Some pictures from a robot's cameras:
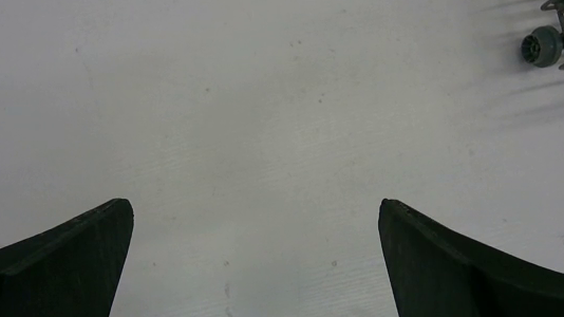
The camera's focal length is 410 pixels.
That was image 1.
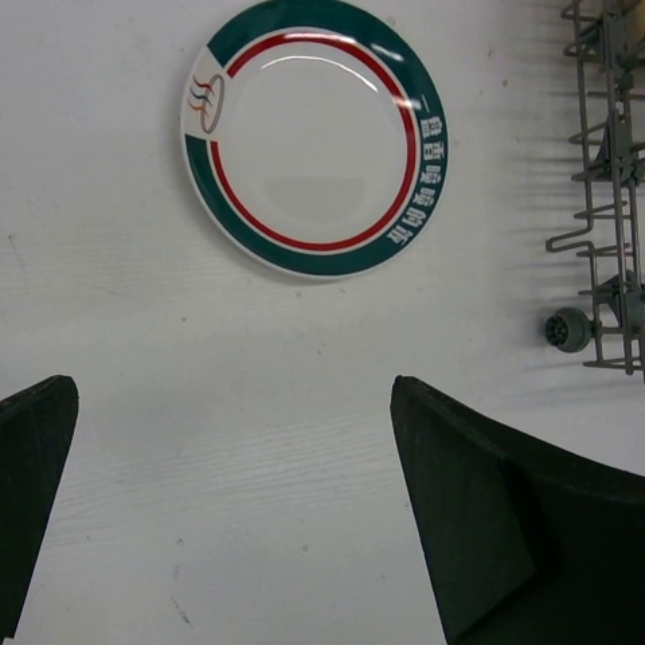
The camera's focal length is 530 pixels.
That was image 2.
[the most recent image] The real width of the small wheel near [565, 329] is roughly 33 mm.
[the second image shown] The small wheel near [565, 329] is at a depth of 404 mm.
